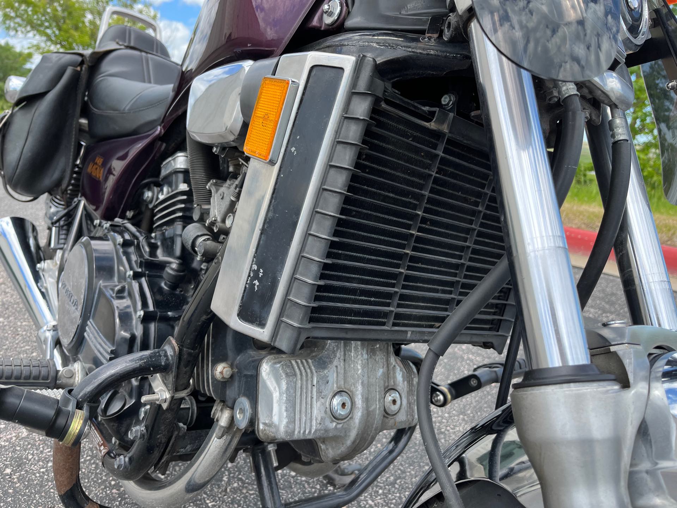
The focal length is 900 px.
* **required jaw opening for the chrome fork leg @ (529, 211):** 48 millimeters
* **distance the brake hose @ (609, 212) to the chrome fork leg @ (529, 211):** 143 millimeters
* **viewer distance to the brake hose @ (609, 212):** 913 millimeters
